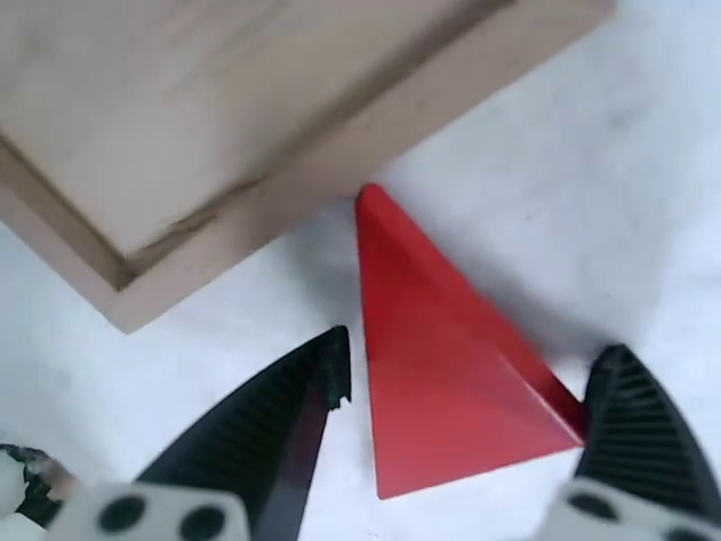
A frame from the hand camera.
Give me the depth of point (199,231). 12.1 centimeters
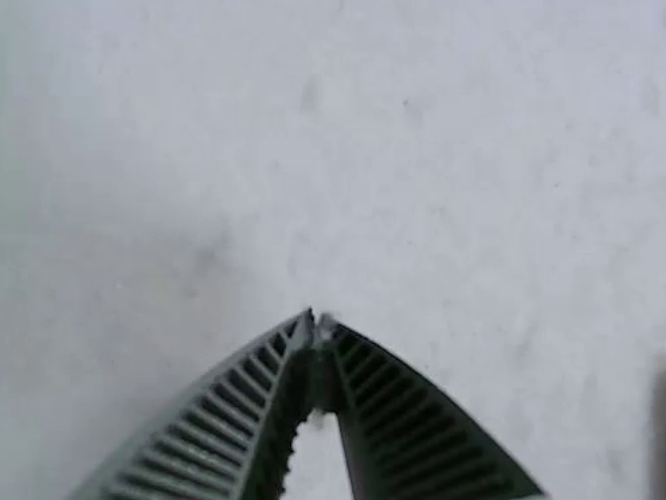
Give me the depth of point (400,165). 15.5 centimeters
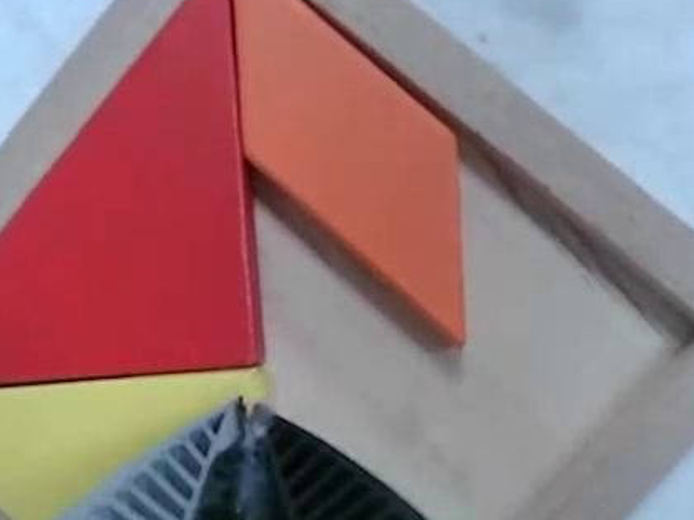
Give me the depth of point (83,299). 11.7 centimeters
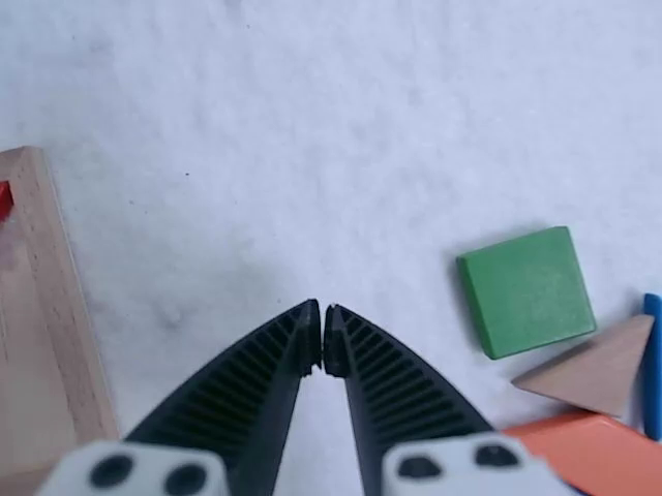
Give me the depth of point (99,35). 17.4 centimeters
